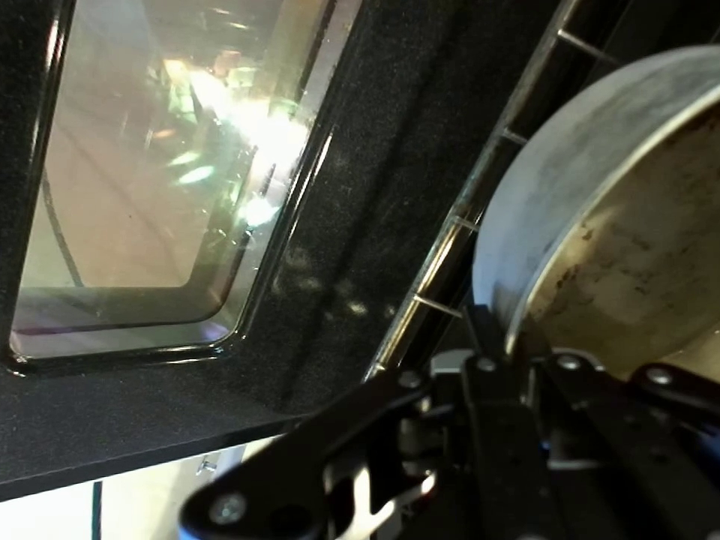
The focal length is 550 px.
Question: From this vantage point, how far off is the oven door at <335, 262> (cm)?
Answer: 39.7

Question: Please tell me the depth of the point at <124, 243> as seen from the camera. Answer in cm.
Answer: 36.0

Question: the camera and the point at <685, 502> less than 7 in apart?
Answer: yes

